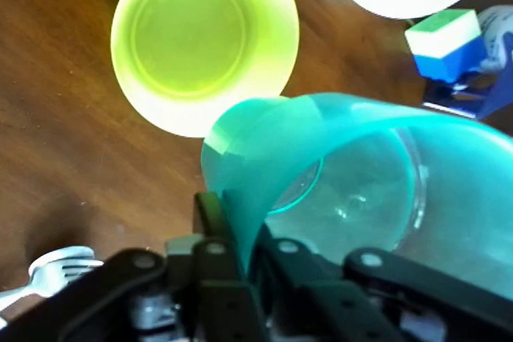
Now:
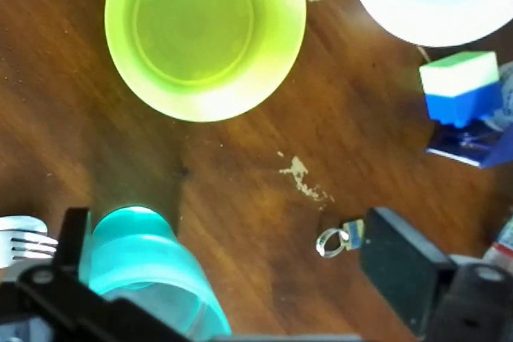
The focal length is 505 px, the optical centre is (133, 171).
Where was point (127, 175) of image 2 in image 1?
[154, 188]
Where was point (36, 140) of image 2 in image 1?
[65, 176]
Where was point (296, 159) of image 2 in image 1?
hidden
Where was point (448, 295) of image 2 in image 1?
on the gripper
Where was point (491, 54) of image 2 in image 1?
[471, 12]
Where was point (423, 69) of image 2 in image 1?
[408, 33]
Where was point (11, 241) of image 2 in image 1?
[63, 269]
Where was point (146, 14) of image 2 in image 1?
[143, 39]
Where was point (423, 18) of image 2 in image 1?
out of view
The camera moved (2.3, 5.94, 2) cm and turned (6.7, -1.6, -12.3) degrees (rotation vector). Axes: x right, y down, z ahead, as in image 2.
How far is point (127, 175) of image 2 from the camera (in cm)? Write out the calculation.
Same point in image 1: (154, 188)
Lens distortion: small
Corrected for the turn = (154, 188) rotated by (-6.7, 1.6, 12.3) degrees = (158, 253)
Parallax in y = 253 - 175 = 78 px
Pixels from centre = 253 - 171 = 82 px
Depth = (focal length · move down - pixels from centre · move ahead) / parallax = (505 · 5.94 - 82 · 2) / 78 = (2999.7 - 164) / 78 = 2835.7 / 78 = 36.4 cm
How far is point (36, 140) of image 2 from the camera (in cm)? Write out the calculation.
Same point in image 1: (65, 176)
Lens distortion: small
Corrected for the turn = (65, 176) rotated by (-6.7, 1.6, 12.3) degrees = (73, 222)
Parallax in y = 222 - 140 = 82 px
Pixels from centre = 222 - 171 = 51 px
Depth = (focal length · move down - pixels from centre · move ahead) / parallax = (505 · 5.94 - 51 · 2) / 82 = (2999.7 - 102) / 82 = 2897.7 / 82 = 35.3 cm
